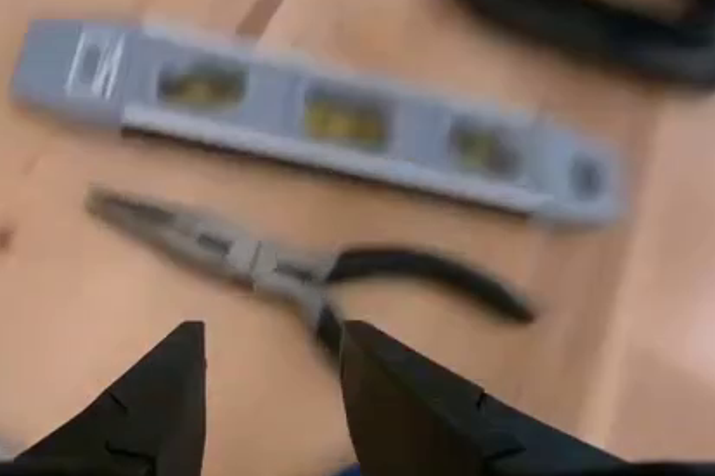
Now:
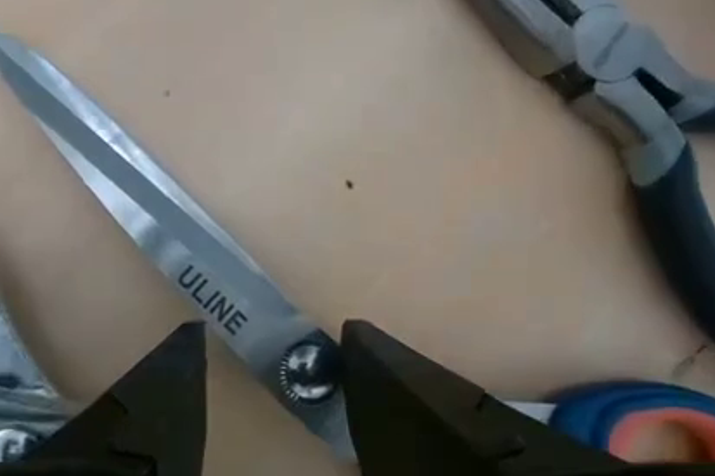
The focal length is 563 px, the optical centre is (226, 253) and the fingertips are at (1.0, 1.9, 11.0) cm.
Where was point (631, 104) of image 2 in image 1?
[280, 287]
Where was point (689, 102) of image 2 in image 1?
[319, 273]
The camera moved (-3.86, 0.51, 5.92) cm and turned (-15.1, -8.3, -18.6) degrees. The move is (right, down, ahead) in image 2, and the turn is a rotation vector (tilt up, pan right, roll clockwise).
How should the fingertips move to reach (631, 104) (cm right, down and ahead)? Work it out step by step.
Same point in image 1: (280, 287)
Lens distortion: small
Corrected for the turn = (280, 287) rotated by (15.1, 8.3, 18.6) degrees = (375, 168)
Parallax in x = 375 - 631 = -256 px
Pixels from centre = 375 - 226 = 149 px
Depth = (focal length · move right - pixels from centre · move ahead) / parallax = (563 · (-3.86) - 149 · 5.92) / (-256) = (-2173.18 - 882.08) / (-256) = -3055.26 / (-256) = 11.9 cm
Right of the camera = (x - centre x) · depth / focal length = (631 - 226) · 11.9 / 563 = 8.6 cm
Down from the camera = (y - centre y) · depth / focal length = (104 - 253) · 11.9 / 563 = -3.1 cm
Offset = (right, down, depth) - fingertips = (8.6, -3.1, 11.9) - (1.0, 1.9, 11.0) = (7.6, -5.0, 0.9) cm
Between the fingers? no
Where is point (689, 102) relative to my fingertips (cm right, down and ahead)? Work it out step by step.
Same point in image 1: (319, 273)
Lens distortion: small
Corrected for the turn = (319, 273) rotated by (15.1, 8.3, 18.6) degrees = (420, 167)
Parallax in x = 420 - 689 = -269 px
Pixels from centre = 420 - 226 = 194 px
Depth = (focal length · move right - pixels from centre · move ahead) / parallax = (563 · (-3.86) - 194 · 5.92) / (-269) = (-2173.18 - 1148.48) / (-269) = -3321.66 / (-269) = 12.3 cm
Right of the camera ≈ 10.3 cm
Down from the camera ≈ -3.3 cm
Offset = (right, down, depth) - fingertips = (10.3, -3.3, 12.3) - (1.0, 1.9, 11.0) = (9.3, -5.2, 1.3) cm
Between the fingers? no
